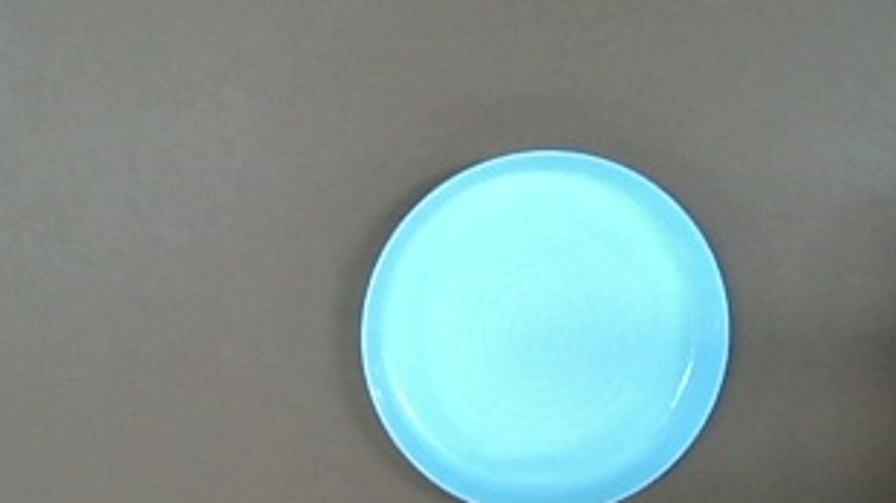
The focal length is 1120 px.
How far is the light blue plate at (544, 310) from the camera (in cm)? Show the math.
True size ≈ 18.6 cm
Edge pixels: (362, 333), (726, 333)
Apparent size = 726 - 362 = 364 px
Distance from the camera = focal length * true size / apparent size = 1120 * 18.6 / 364 = 57.2 cm
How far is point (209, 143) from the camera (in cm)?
57.0
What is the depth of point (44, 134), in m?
0.569
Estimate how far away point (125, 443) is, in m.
0.590
